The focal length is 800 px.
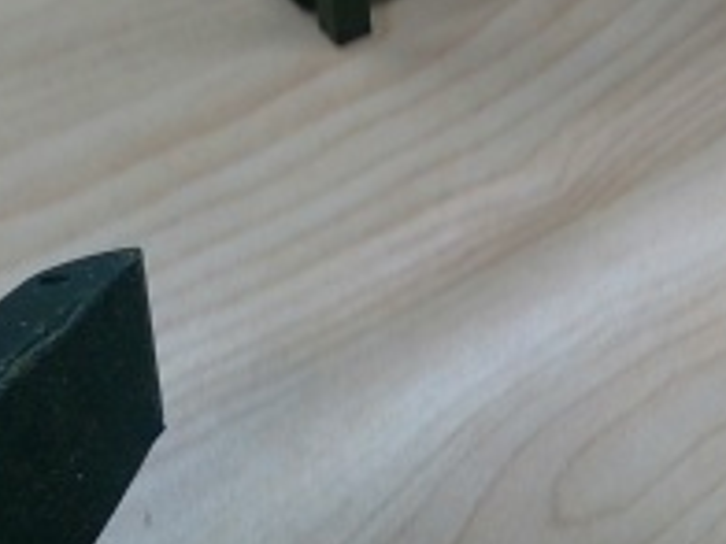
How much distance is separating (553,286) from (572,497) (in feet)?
0.138

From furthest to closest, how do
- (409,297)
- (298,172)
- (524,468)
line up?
(298,172)
(409,297)
(524,468)

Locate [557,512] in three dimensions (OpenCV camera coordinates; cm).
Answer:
(3.1, 3.8, 12.5)

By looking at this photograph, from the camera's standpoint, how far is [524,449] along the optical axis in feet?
0.433

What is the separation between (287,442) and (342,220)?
0.049 meters

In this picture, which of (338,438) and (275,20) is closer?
(338,438)

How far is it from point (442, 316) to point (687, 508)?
0.176ft

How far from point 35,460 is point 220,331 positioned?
77 mm

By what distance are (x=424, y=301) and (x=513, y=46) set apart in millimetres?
79

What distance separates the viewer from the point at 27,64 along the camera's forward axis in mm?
198

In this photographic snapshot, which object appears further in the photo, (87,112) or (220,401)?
(87,112)

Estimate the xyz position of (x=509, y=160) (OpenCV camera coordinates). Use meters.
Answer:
(0.032, -0.024, 0.172)

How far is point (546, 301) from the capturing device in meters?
0.150

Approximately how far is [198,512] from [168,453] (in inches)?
0.47

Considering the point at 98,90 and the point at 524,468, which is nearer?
the point at 524,468

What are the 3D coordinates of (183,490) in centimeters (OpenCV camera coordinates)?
(-2.8, 3.5, 13.1)

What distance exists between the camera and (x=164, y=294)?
15.5 centimetres

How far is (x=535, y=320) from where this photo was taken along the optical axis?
5.80 inches

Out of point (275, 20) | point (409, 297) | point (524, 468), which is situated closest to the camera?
point (524, 468)

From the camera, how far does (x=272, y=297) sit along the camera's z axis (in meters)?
0.153

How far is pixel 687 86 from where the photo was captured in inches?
7.25

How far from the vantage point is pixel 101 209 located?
169mm

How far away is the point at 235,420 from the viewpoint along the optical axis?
0.138 meters
